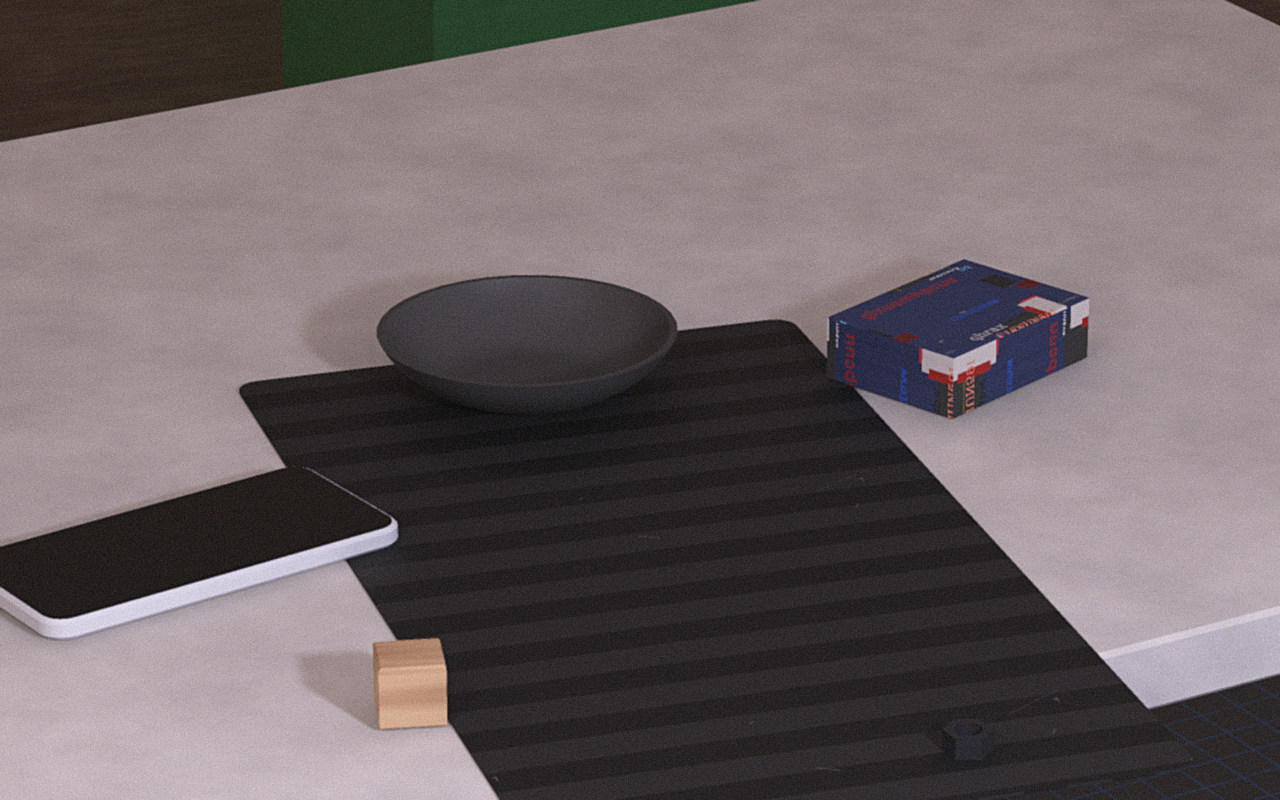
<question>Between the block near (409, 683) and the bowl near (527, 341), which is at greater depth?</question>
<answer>The bowl.</answer>
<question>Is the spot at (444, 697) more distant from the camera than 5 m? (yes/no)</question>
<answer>No.</answer>
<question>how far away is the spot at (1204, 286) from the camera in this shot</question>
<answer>2.35 m.</answer>
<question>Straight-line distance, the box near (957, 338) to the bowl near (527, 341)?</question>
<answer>0.19 m.</answer>
